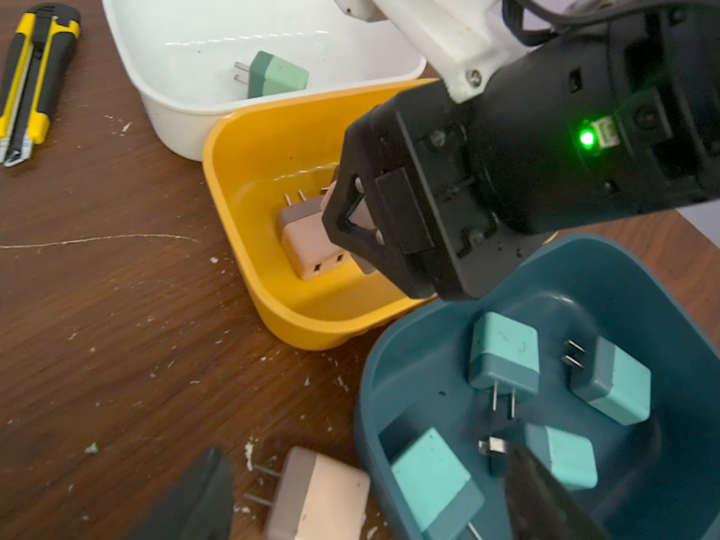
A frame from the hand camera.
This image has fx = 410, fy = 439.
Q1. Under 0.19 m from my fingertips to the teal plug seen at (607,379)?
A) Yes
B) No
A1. B

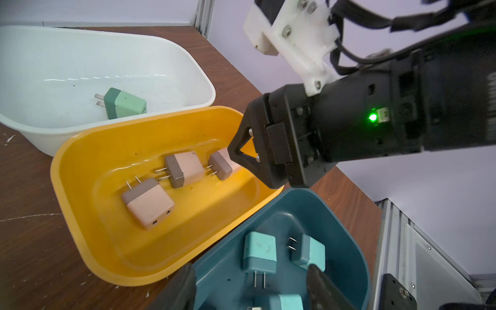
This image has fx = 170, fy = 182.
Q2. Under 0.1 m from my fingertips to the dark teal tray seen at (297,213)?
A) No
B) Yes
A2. A

